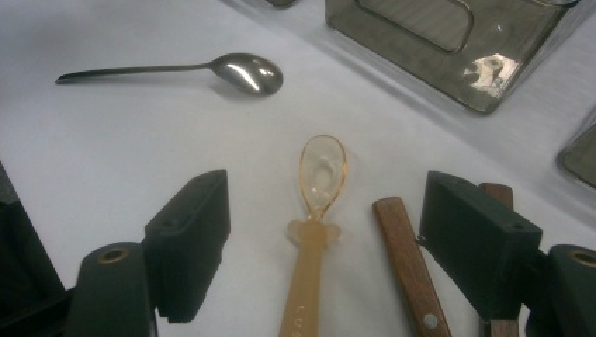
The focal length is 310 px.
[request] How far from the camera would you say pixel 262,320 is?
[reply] The depth is 14.6 centimetres.
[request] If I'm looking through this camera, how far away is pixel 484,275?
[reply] 7.3 centimetres or so.
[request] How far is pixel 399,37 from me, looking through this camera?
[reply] 20.5 centimetres, roughly.
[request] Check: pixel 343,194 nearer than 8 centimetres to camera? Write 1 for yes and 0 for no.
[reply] 0
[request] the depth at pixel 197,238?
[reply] The camera is 7.3 centimetres from pixel 197,238.
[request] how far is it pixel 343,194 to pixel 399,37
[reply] It comes to 11.5 centimetres.
